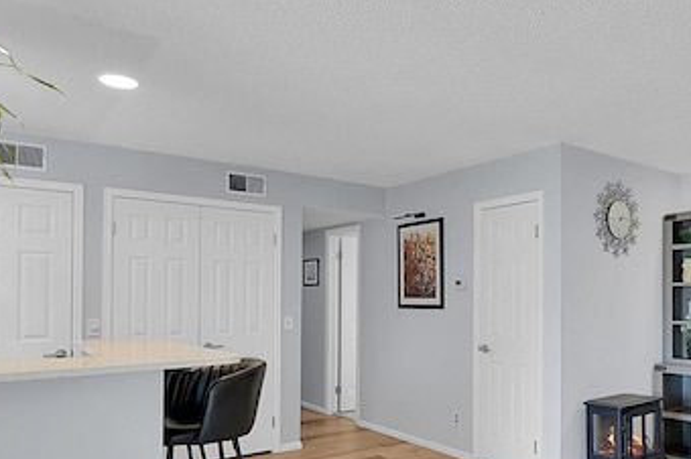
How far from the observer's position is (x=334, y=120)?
12.7 feet

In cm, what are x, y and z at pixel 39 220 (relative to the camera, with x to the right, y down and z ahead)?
(-205, -3, 452)

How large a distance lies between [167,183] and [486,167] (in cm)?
248

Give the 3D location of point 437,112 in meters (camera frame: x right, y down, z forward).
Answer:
(0.56, -0.68, 3.62)

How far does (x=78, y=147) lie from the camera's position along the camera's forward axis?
4.69 metres

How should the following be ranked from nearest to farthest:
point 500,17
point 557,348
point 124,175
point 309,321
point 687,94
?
point 500,17 → point 687,94 → point 557,348 → point 124,175 → point 309,321

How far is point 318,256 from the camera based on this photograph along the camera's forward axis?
7.24 metres

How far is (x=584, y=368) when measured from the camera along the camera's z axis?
4146 millimetres

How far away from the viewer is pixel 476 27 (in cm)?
251

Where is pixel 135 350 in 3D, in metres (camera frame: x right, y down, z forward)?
(-0.94, 0.57, 2.90)

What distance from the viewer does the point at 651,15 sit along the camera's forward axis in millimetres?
2302

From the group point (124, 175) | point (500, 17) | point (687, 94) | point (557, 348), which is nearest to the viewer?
point (500, 17)

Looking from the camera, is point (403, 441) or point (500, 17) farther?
point (403, 441)

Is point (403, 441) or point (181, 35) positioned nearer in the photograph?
point (181, 35)

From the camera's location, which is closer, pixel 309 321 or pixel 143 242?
pixel 143 242

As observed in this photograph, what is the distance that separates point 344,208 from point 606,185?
236 centimetres

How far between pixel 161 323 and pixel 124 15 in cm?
274

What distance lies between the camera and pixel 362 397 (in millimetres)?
6088

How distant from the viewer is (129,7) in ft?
8.34

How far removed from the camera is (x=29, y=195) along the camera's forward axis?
4504 mm

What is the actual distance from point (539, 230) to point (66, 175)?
132 inches

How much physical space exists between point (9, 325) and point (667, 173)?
5136mm

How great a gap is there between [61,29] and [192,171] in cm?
232
